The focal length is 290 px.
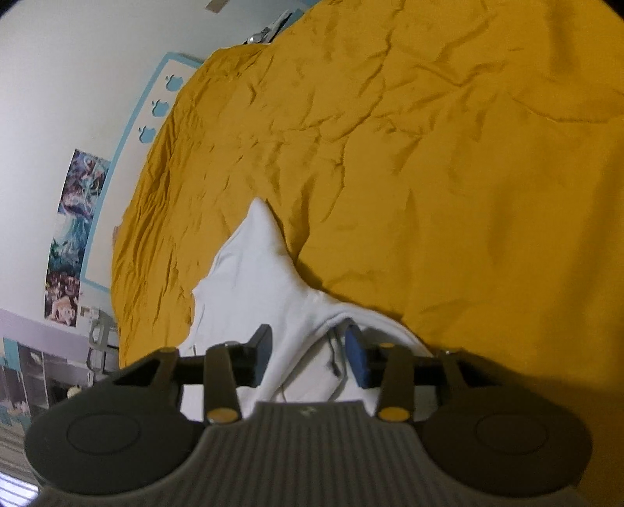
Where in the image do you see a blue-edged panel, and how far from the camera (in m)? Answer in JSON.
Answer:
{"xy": [156, 105], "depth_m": 1.371}

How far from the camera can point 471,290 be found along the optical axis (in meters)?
0.127

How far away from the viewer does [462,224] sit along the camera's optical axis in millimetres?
140

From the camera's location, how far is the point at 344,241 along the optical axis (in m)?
0.220

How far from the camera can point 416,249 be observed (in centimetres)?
16.2

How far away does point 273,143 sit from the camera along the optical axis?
1.307 feet

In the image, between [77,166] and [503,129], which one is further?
[77,166]

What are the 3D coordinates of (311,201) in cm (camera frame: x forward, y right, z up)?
(27.6, 0.1, 5.8)

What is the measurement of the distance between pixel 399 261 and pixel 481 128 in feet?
0.318

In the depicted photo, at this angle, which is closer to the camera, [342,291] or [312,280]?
[342,291]

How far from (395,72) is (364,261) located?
0.178m

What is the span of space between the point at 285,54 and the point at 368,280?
2.078ft

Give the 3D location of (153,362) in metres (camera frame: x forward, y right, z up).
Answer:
(0.080, -0.050, -0.031)

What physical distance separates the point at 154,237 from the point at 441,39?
1366 millimetres

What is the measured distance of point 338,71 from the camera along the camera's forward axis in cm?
30.7

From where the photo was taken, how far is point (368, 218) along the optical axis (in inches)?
8.00

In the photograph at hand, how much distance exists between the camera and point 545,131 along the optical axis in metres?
0.099

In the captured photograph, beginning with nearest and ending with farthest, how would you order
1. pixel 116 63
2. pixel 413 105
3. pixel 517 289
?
pixel 517 289
pixel 413 105
pixel 116 63
